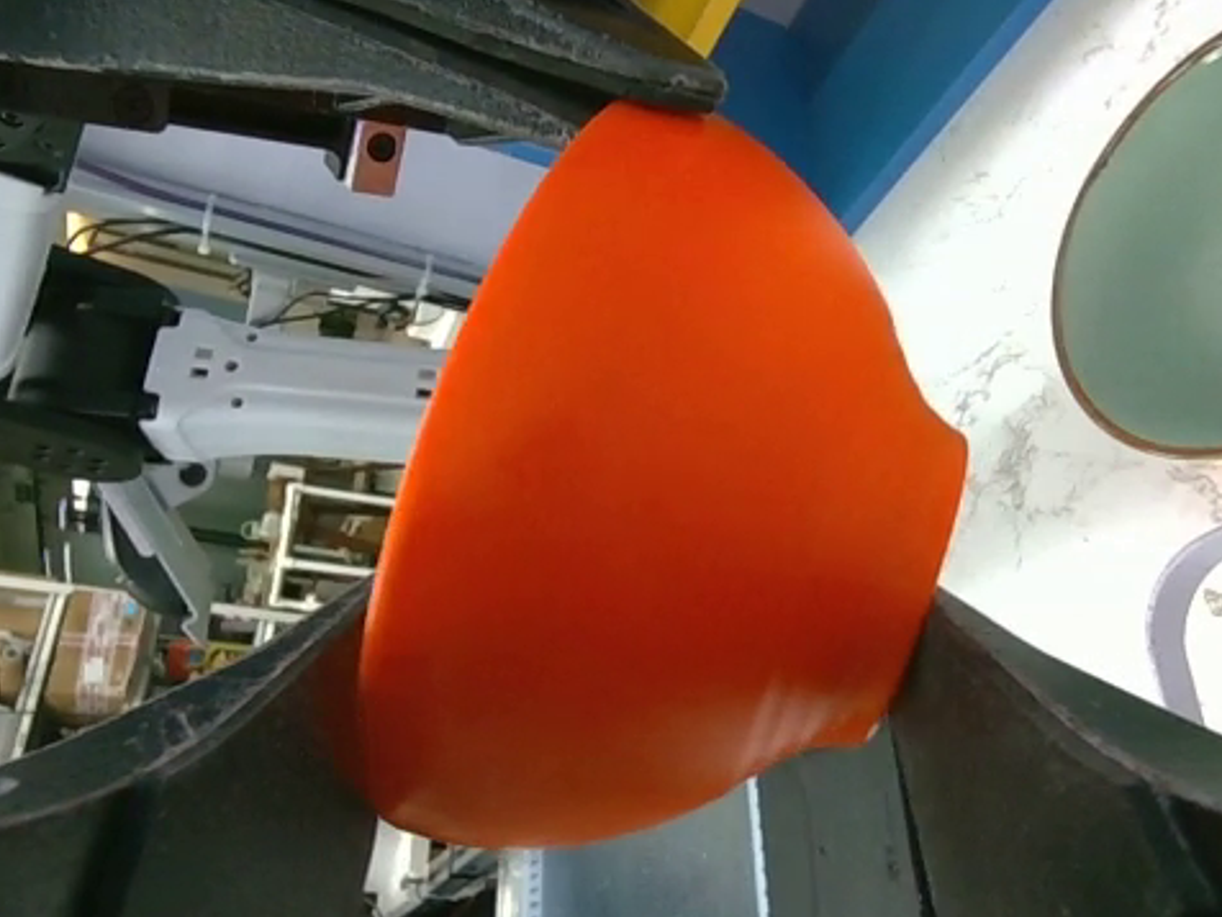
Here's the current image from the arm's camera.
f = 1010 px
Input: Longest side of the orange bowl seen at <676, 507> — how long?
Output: approximately 8.6 centimeters
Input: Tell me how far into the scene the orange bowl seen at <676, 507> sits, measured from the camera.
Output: approximately 10.2 centimeters
